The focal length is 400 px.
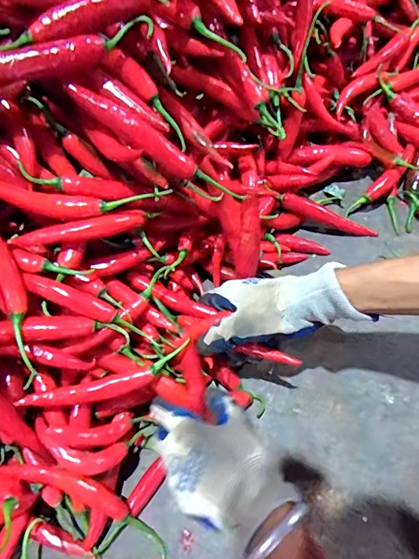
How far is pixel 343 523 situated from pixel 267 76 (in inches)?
18.05

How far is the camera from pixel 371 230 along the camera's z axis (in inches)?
19.61

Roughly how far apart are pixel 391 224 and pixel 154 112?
1.069ft

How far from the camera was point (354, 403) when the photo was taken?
1.393 ft

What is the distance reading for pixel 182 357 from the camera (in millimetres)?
390

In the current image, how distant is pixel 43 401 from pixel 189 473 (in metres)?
0.14

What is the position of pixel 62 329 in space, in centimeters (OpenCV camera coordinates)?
(-12.3, 4.2, 33.7)

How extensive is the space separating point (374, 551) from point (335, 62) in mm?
522

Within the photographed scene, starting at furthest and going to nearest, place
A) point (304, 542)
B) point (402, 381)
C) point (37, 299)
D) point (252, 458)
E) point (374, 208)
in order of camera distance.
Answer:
point (374, 208) → point (402, 381) → point (37, 299) → point (252, 458) → point (304, 542)

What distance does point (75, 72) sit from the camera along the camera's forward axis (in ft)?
1.03

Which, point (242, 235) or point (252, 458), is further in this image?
point (242, 235)

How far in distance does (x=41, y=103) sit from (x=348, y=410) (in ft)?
1.36

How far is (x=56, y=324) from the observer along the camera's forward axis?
337 mm

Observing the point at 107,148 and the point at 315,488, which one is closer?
the point at 107,148

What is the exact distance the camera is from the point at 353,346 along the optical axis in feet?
1.48

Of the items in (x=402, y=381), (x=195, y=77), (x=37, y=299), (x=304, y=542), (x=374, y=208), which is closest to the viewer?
(x=304, y=542)

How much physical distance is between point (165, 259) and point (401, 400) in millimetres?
288

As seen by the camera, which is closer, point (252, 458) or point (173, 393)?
point (252, 458)

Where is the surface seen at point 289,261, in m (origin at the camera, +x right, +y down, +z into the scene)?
(0.097, -0.021, 0.487)

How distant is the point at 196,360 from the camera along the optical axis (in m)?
0.39

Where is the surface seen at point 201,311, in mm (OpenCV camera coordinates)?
(-8, 33, 409)

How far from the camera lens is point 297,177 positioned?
48.3cm

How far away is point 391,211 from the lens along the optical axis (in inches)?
20.01
